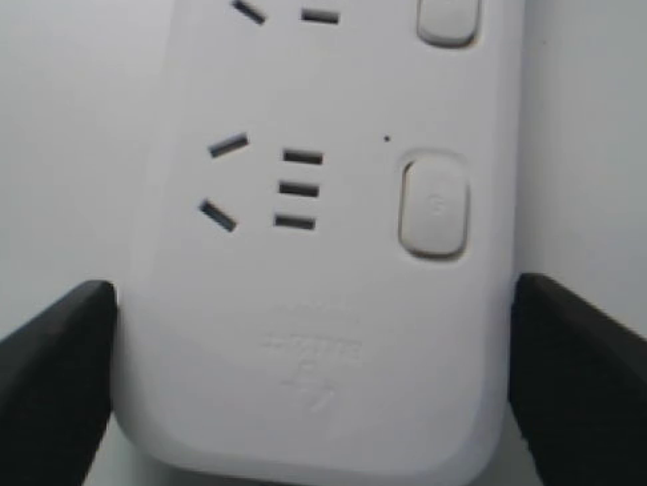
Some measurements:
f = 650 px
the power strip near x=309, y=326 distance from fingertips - 0.9cm.
